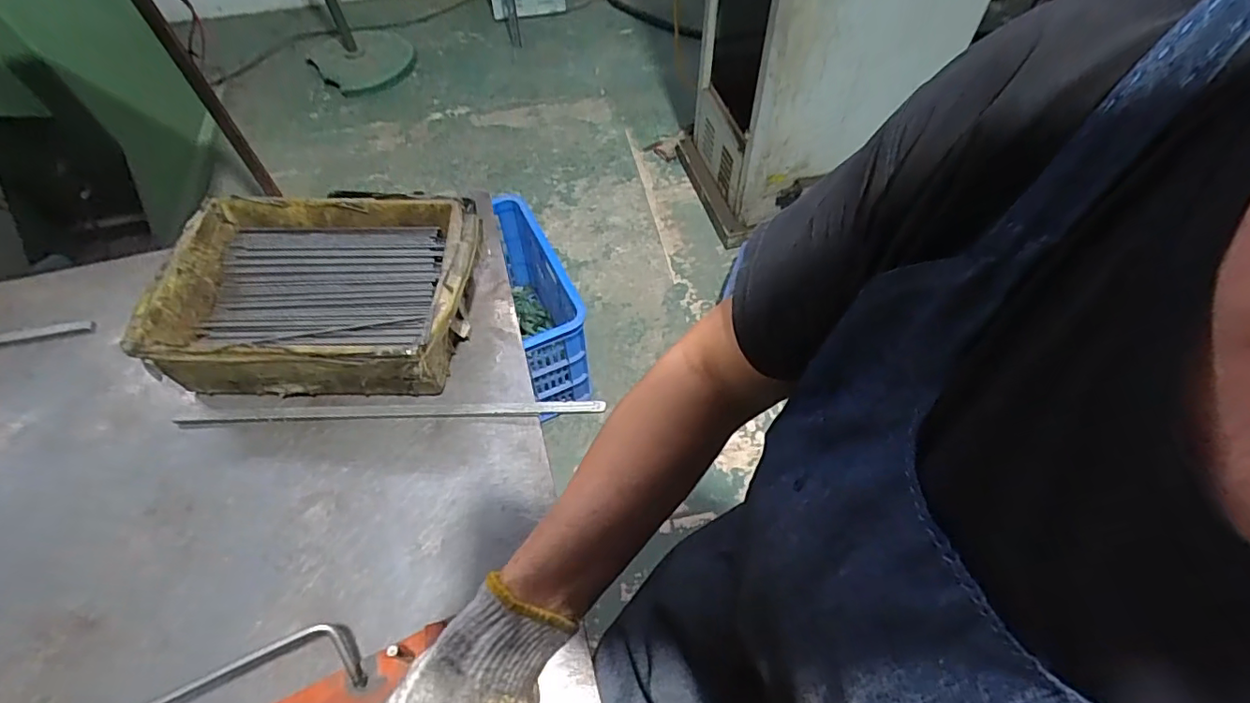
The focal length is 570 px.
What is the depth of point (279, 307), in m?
0.472
